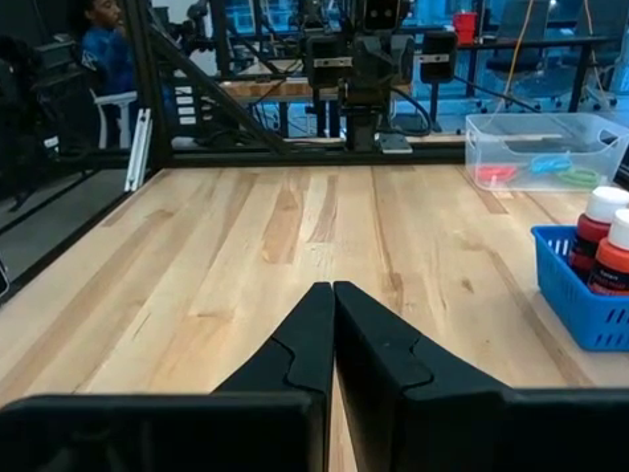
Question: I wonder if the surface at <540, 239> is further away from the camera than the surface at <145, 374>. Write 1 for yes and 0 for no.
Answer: 1

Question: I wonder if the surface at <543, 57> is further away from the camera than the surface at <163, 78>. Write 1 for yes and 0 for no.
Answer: 1

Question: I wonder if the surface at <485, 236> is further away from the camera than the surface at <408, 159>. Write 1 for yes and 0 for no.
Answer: 0

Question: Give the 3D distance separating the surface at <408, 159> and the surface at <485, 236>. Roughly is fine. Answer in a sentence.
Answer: The actual distance between the surface at <408, 159> and the surface at <485, 236> is close to 270 millimeters.

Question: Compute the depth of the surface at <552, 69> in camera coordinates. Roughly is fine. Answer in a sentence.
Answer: The surface at <552, 69> sits 3685 millimeters from the camera.

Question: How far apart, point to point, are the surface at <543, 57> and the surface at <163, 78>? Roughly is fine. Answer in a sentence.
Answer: A straight line from the surface at <543, 57> to the surface at <163, 78> would be 3857 millimeters long.

